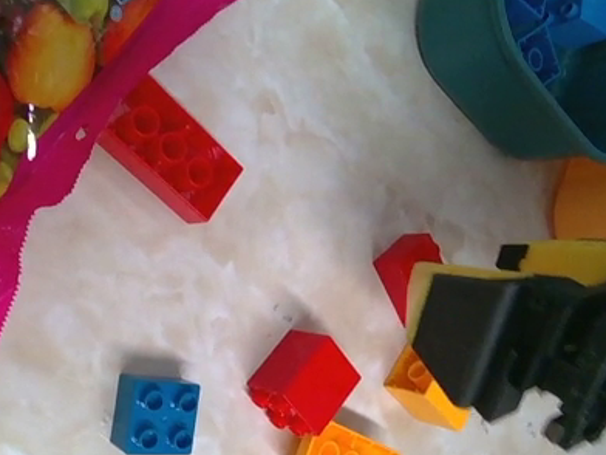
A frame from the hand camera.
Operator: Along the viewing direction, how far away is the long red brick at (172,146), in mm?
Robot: 261 mm
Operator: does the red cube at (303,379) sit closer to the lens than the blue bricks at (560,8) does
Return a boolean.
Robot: True
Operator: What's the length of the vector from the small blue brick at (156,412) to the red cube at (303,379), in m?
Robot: 0.07 m
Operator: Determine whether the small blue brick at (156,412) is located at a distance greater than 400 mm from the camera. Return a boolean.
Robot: False
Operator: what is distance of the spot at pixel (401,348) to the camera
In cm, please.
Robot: 37 cm
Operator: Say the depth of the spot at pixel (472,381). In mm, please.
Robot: 250 mm
